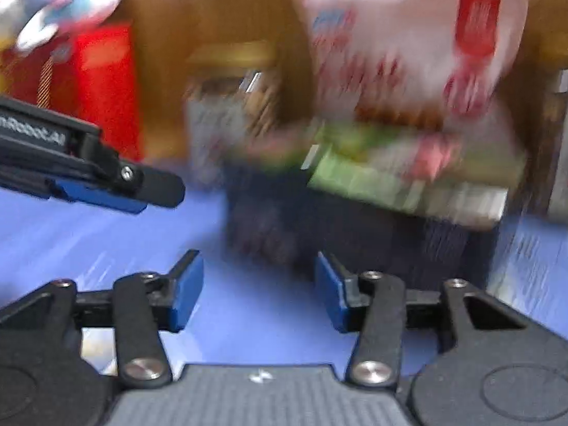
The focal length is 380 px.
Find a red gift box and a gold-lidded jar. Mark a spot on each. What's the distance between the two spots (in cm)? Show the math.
Red gift box: pixel (82, 76), depth: about 41.4 cm
Gold-lidded jar: pixel (232, 95), depth: about 38.2 cm
Offset in the image plane: about 18.5 cm
Depth offset = 41.4 - 38.2 = 3.2 cm
Total distance = sqrt(offset in the image plane^2 + depth offset^2) = sqrt(18.5^2 + 3.2^2) = 18.8 cm
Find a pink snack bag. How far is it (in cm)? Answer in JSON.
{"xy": [407, 46], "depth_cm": 31.2}
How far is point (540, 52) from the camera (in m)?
0.268
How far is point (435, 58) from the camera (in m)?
0.302
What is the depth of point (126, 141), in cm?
49.8
